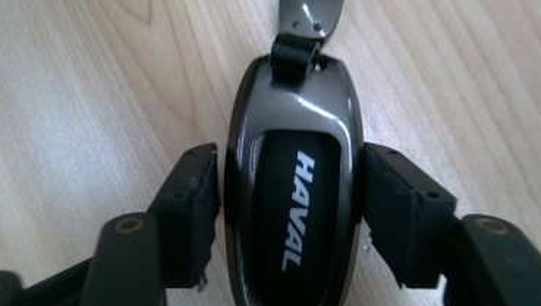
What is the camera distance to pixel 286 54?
0.080 meters

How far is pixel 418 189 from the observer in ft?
0.226

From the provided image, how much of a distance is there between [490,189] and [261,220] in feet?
0.268

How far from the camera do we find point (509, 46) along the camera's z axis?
110 millimetres

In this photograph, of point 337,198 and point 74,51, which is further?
point 74,51

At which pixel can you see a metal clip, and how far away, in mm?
(311, 3), 100 mm

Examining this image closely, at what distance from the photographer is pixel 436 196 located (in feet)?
0.222

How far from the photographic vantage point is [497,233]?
6.2 cm

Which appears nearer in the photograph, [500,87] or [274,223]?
[274,223]

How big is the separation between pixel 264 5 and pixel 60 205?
101 millimetres

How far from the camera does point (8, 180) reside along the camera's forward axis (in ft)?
0.363

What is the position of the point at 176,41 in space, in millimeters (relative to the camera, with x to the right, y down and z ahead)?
(-33, -39, 111)

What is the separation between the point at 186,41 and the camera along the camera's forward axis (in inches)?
4.36

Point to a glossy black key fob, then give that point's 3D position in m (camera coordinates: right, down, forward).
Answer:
(292, 210), at (0.006, 0.015, 0.083)

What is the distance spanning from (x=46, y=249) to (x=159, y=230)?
0.073 metres

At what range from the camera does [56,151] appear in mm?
111

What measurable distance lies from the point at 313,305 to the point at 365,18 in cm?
9.3

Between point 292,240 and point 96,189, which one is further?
point 96,189

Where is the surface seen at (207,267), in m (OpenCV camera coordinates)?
(-0.022, 0.040, 0.110)
